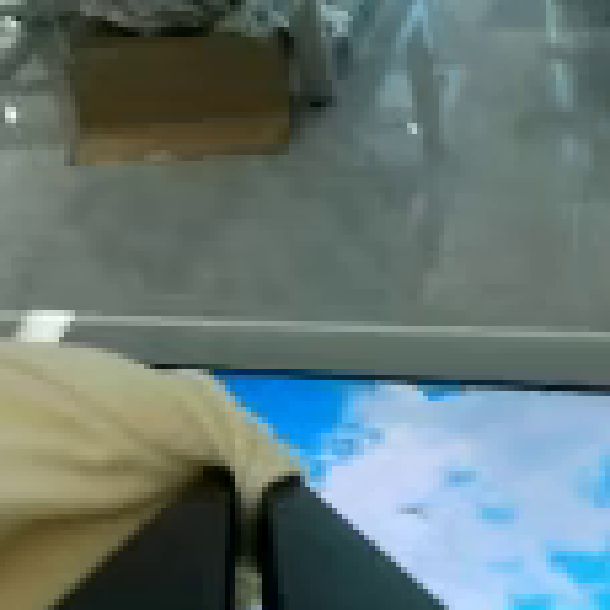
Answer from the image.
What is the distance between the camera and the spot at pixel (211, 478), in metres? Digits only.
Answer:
0.156
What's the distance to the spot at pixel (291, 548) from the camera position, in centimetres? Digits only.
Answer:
13.4
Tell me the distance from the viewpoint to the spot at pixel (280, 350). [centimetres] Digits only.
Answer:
107.2
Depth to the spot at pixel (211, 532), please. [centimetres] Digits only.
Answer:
13.7
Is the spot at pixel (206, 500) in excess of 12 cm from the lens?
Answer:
Yep
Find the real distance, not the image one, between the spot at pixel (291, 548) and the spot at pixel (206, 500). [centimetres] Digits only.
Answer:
1.7
